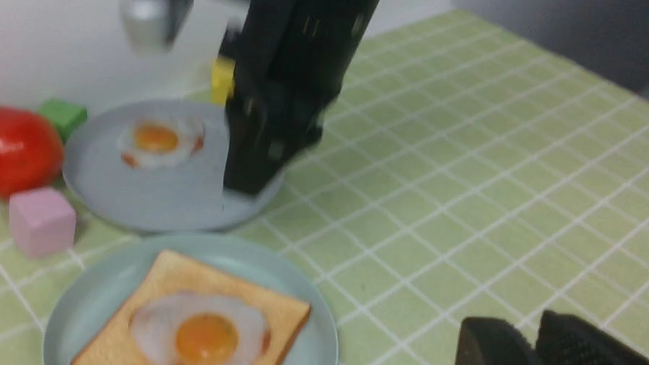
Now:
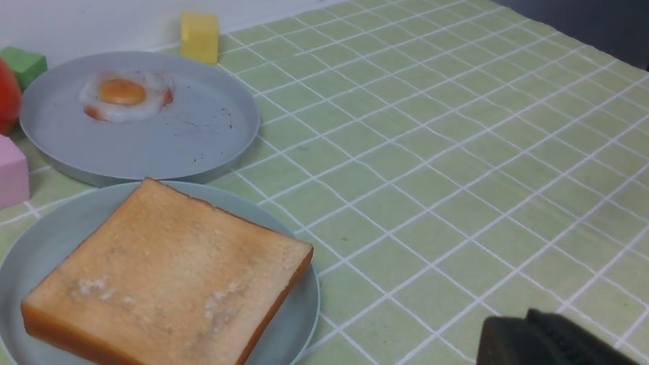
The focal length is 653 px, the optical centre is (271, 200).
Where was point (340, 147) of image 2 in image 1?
[361, 192]
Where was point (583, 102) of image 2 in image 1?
[599, 143]
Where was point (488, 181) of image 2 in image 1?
[502, 227]
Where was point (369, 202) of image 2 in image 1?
[386, 249]
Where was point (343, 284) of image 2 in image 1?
[360, 332]
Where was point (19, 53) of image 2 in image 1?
[61, 106]
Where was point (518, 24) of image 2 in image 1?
[539, 60]
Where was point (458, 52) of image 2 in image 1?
[478, 90]
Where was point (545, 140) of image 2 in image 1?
[559, 184]
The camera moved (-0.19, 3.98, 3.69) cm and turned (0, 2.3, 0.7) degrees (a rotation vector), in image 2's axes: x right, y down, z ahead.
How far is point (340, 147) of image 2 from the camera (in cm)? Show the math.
In image 1: (361, 192)
Lens distortion: small
Without the rotation = (361, 192) rotated by (0, -2.3, -0.7) degrees = (334, 191)
Disparity in y = 191 - 147 = 44 px
Pixels from centre = 191 - 200 = -9 px
Depth = (focal length * move down - pixels from centre * move ahead) / disparity = (653 * 3.98 - (-9) * 3.69) / 44 = (2598.94 - (-33.21)) / 44 = 2632.15 / 44 = 59.8 cm
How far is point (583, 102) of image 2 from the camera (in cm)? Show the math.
In image 1: (599, 143)
Lens distortion: small
Without the rotation = (599, 143) rotated by (0, -2.3, -0.7) degrees = (566, 140)
Disparity in y = 140 - 102 = 38 px
Pixels from centre = 140 - 200 = -60 px
Depth = (focal length * move down - pixels from centre * move ahead) / disparity = (653 * 3.98 - (-60) * 3.69) / 38 = (2598.94 - (-221.4)) / 38 = 2820.34 / 38 = 74.2 cm
